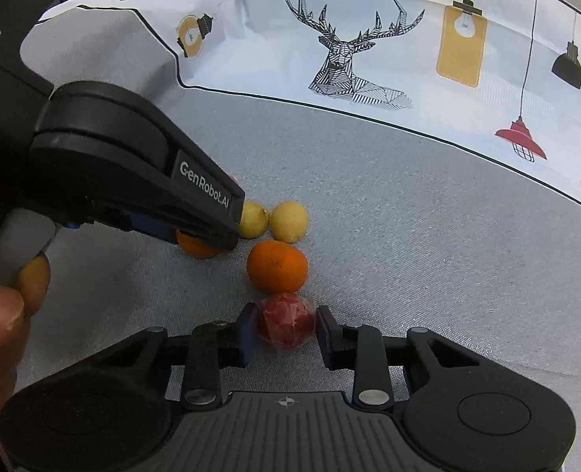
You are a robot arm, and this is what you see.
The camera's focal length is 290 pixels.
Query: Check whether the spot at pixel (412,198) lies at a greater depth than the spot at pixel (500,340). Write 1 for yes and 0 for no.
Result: 1
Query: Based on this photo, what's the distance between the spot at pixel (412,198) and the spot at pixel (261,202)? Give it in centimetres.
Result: 12.2 centimetres
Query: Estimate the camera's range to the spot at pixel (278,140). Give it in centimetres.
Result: 26.9 centimetres
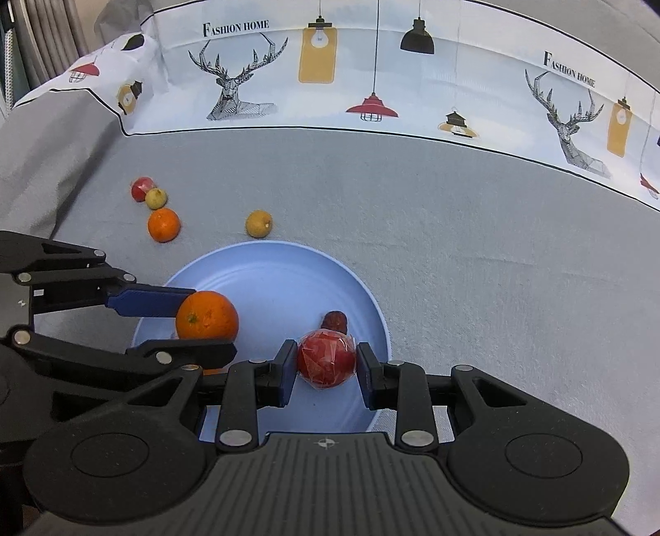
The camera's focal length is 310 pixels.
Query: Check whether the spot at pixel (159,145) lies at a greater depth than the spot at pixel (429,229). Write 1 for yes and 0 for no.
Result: 1
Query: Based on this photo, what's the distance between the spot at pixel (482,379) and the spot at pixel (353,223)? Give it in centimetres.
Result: 23.7 centimetres
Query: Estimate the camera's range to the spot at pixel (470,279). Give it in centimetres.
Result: 26.3 centimetres
